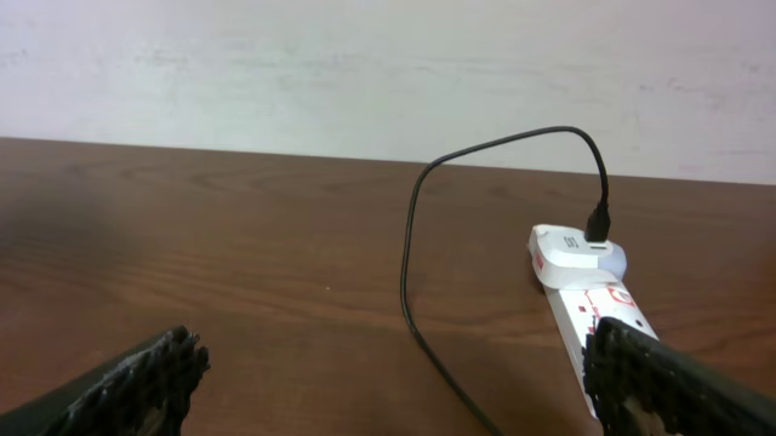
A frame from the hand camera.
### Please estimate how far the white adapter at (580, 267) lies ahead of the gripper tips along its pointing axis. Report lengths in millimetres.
210 millimetres

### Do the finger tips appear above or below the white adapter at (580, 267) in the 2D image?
below

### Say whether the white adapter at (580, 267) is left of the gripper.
no

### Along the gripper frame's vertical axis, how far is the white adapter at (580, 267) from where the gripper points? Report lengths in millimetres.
103 millimetres down

